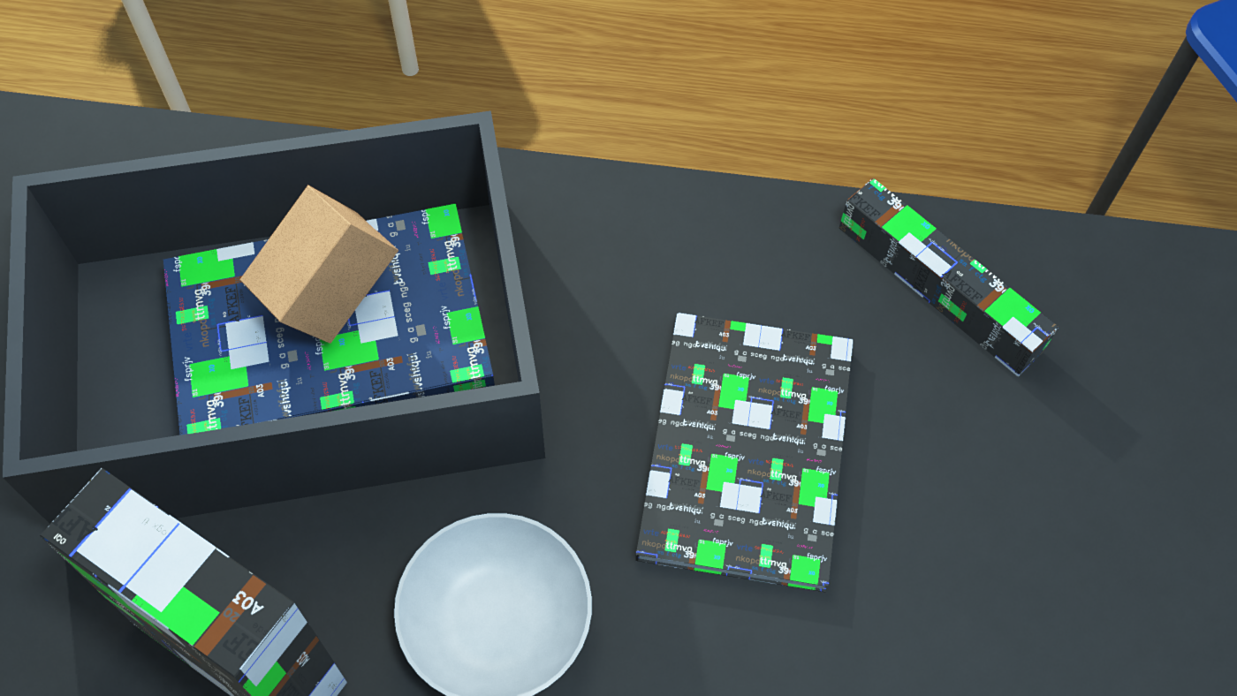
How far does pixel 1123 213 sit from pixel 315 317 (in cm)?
156.9

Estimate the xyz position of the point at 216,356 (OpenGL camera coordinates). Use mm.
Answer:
(-322, -7, -1081)

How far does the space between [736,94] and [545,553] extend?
55.97 inches

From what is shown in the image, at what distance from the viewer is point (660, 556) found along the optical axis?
1.031 meters

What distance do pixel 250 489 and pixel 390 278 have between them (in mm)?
208

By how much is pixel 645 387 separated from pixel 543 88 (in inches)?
50.41

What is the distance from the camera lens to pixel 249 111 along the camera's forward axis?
226.5cm

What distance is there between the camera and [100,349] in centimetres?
112.3

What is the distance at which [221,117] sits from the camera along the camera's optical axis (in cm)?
124.0

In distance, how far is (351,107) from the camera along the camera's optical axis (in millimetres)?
2272

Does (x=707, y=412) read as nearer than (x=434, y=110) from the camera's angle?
Yes

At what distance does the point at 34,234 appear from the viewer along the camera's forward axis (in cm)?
105.6

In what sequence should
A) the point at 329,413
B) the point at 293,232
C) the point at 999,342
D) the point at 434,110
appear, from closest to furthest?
the point at 329,413, the point at 293,232, the point at 999,342, the point at 434,110

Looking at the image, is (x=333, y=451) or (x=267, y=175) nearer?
(x=333, y=451)

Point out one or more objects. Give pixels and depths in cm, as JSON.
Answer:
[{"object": "bowl", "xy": [493, 607], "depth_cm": 102.2}]

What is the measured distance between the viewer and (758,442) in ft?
3.532

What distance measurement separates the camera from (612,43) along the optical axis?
92.26 inches

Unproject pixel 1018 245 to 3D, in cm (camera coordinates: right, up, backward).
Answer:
(35.2, 9.1, -118.5)
